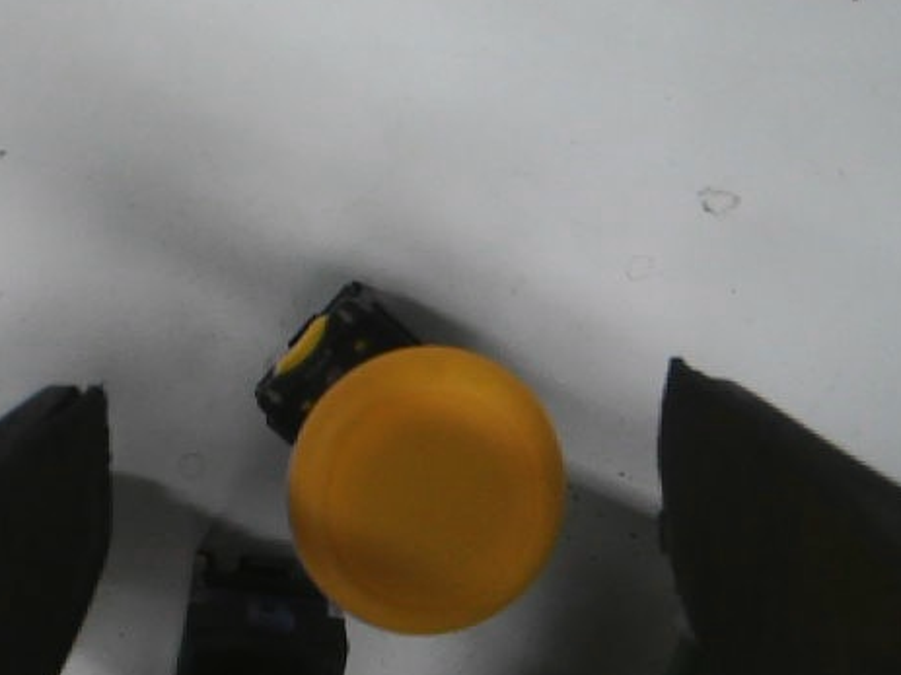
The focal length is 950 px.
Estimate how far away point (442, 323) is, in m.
0.207
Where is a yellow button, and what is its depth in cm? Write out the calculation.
Position in the image: (427, 489)
Edge pixels: (428, 345), (428, 635)
Span in the image = 635 − 345 = 290 px
Physical span ≈ 3.9 cm
Distance = focal length × physical span ÷ span in the image = 950 × 3.9 ÷ 290 = 12.8 cm
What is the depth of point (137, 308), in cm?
19.7
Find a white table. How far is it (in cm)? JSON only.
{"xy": [401, 35], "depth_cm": 20.4}
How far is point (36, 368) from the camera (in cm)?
19.5
